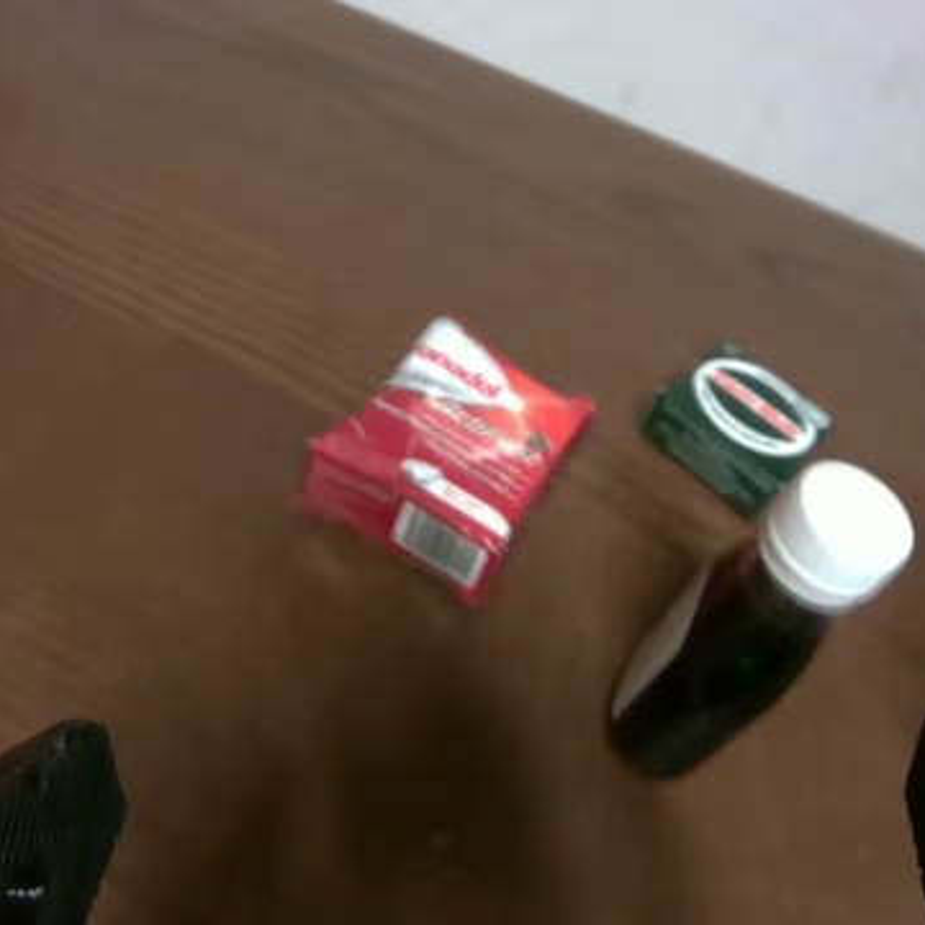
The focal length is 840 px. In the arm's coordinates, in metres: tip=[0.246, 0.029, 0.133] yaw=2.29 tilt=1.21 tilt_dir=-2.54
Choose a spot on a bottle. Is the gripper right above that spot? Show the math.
Bottle: at (725, 653)
Where the gripper would land: below the image
Error right in the image ≈ 0.087 m
Error up in the image ≈ 0.069 m
Image right, in the arm's axes = (cos(yaw), sin(yaw)) = (cos(2.29), sin(2.29)) = (-0.659, 0.752)
Image up, in the arm's axes = (-sin(yaw), cos(yaw)) = (-0.752, -0.659)
Move = error right × image right + error up × image up = 0.087 × (-0.659, 0.752) + 0.069 × (-0.752, -0.659) = (-0.109, 0.020) m
Target = tip + move = (0.246, 0.029) + (-0.109, 0.020) = (0.137, 0.049) m
Length of the move = √((-0.109)² + 0.020²) = 0.111 m
Lined up (within 0.02 m)? 0.111 ≥ 0.02, so no
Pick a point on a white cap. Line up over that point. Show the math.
White cap: at (838, 538)
Where the gripper would land: below the image
Error right in the image ≈ 0.092 m
Error up in the image ≈ 0.075 m
Image right, in the arm's axes = (cos(yaw), sin(yaw)) = (cos(2.29), sin(2.29)) = (-0.659, 0.752)
Image up, in the arm's axes = (-sin(yaw), cos(yaw)) = (-0.752, -0.659)
Move = error right × image right + error up × image up = 0.092 × (-0.659, 0.752) + 0.075 × (-0.752, -0.659) = (-0.117, 0.020) m
Target = tip + move = (0.246, 0.029) + (-0.117, 0.020) = (0.129, 0.049) m
Length of the move = √((-0.117)² + 0.020²) = 0.119 m
Lined up before the move (within 0.02 m)? 0.119 ≥ 0.02, so no
